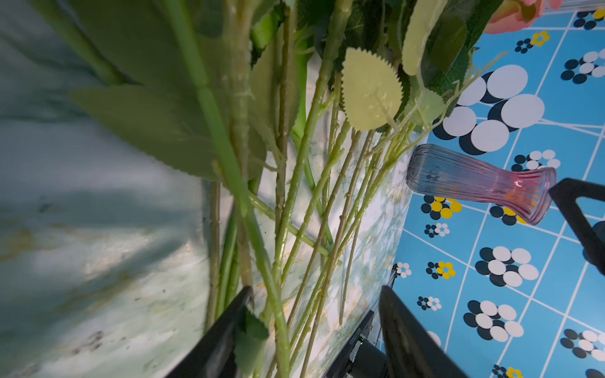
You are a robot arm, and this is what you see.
Q1. My fingers vs the green stem located at (221, 139): how far apart, left to right? Answer in cm.
A1. 3.2 cm to the left

Q2. Tell me the along-axis distance from the gripper's tips to the green stem located at (221, 139). Answer in cm.
A2. roughly 0.9 cm

